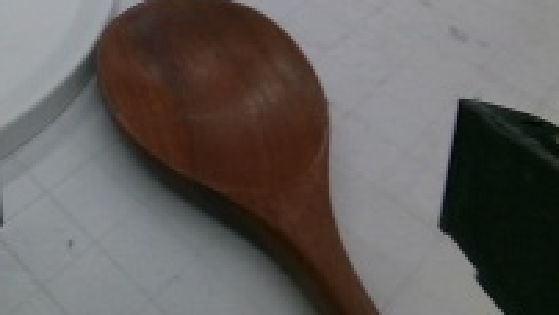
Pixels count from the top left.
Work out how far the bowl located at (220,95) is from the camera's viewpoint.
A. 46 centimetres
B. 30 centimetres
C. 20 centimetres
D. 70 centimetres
C
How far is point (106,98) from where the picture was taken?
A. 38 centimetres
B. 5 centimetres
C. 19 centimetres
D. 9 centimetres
C
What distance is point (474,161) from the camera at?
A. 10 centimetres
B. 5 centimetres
A
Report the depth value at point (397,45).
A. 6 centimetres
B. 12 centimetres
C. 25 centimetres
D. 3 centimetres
C
